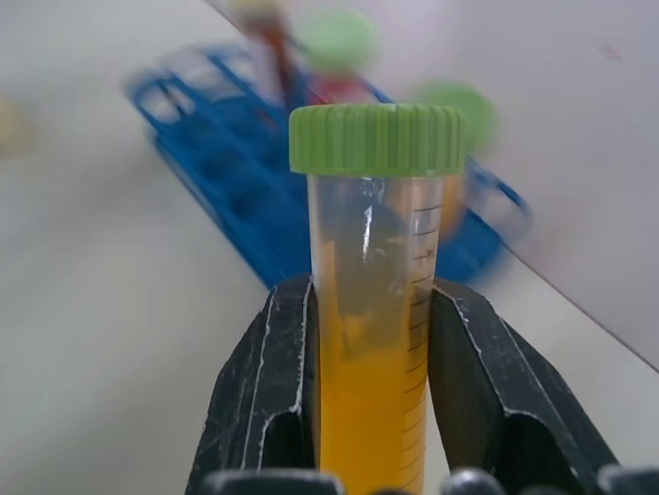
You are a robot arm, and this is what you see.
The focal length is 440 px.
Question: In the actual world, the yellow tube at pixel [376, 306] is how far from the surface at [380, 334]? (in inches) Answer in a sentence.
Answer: From the yellow tube at pixel [376, 306] to the surface at [380, 334] it is 0.2in.

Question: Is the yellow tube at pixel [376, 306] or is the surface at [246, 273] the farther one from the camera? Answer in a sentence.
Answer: Of the pair the yellow tube at pixel [376, 306] and the surface at [246, 273], the one farther out is the surface at [246, 273].

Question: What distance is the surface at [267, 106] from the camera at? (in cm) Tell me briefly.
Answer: The surface at [267, 106] appears at a camera distance of 27.4cm.

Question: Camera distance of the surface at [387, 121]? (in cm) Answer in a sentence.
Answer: The distance from the camera to the surface at [387, 121] is 7.4cm.

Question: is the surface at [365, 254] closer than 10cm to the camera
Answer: Yes.

